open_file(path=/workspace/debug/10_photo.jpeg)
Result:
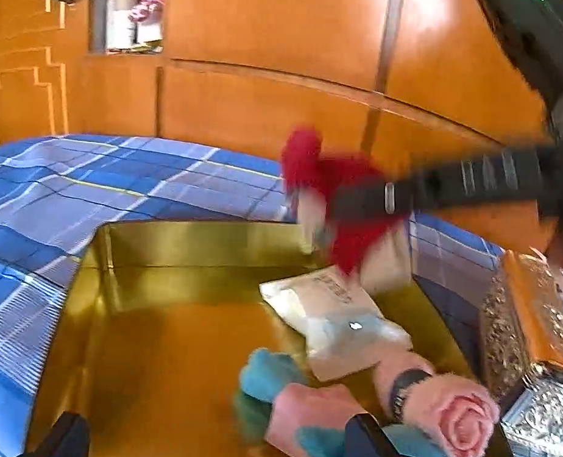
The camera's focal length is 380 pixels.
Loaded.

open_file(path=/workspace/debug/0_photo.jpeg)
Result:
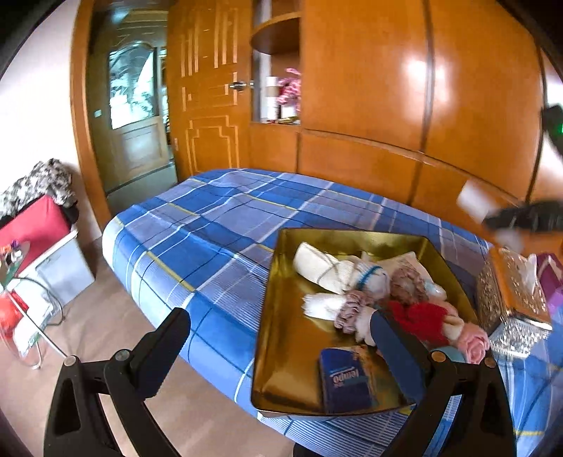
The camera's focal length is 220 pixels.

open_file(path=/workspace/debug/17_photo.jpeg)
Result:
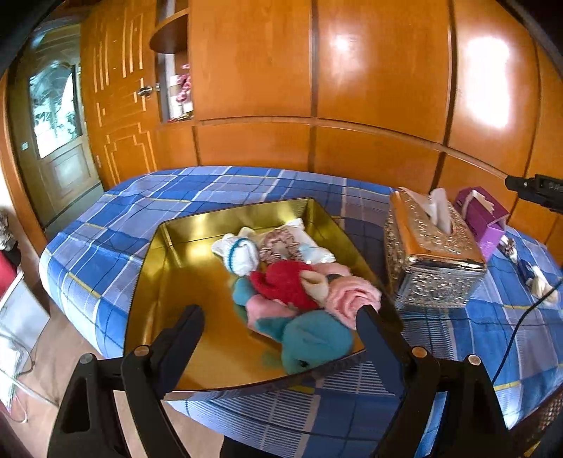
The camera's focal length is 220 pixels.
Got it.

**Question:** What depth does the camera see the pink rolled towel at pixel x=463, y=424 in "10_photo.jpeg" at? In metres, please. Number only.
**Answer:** 0.159

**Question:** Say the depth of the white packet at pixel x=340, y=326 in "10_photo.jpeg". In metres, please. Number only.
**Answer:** 0.264

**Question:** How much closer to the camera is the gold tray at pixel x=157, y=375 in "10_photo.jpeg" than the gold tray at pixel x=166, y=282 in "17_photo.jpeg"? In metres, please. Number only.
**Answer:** 0.052

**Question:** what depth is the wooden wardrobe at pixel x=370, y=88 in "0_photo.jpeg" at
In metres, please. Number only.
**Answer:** 0.440

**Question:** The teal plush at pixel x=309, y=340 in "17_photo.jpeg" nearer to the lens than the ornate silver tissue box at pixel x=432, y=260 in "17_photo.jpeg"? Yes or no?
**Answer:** Yes.

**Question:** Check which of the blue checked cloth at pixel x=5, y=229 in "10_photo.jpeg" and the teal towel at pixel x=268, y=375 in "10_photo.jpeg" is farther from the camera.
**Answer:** blue checked cloth

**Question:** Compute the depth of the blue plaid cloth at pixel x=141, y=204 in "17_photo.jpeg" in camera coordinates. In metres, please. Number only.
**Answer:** 0.484

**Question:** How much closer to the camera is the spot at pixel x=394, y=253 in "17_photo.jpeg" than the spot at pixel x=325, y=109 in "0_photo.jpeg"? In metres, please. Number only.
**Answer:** 0.303

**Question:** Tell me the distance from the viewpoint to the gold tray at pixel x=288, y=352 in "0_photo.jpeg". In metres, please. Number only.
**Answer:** 0.229

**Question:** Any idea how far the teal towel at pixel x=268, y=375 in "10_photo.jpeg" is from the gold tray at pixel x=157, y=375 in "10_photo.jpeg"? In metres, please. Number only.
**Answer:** 0.083

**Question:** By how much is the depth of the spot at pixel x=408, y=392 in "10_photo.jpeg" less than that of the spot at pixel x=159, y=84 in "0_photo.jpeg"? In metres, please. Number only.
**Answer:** 2.092

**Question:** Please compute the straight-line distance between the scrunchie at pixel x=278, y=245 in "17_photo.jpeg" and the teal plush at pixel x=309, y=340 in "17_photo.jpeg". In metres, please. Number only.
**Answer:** 0.149

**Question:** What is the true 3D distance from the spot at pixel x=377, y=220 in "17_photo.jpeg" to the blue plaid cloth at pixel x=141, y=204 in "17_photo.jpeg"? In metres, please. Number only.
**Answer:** 0.575

